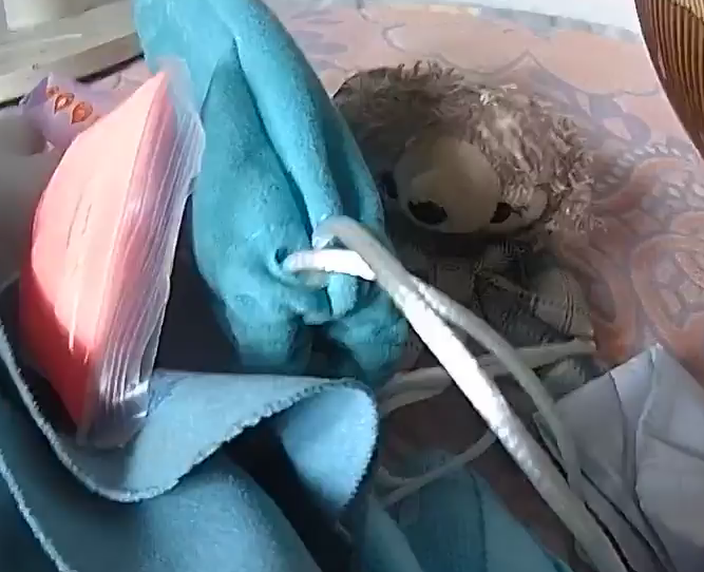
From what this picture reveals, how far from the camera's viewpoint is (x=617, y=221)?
153 mm

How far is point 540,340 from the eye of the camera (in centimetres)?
12.2

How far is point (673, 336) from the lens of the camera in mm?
126

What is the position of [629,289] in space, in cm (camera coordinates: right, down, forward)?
(6.1, -0.2, 13.5)

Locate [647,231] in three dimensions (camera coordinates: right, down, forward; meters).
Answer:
(0.073, -0.017, 0.152)

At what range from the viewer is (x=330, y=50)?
0.23 meters

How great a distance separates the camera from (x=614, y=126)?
19.0 cm

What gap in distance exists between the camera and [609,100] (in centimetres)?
20.3

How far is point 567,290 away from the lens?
13.3 centimetres

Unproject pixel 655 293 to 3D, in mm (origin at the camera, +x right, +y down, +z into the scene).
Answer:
(67, -1, 135)

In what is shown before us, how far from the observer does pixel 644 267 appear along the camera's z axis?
0.14 metres

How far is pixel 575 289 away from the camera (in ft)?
0.44
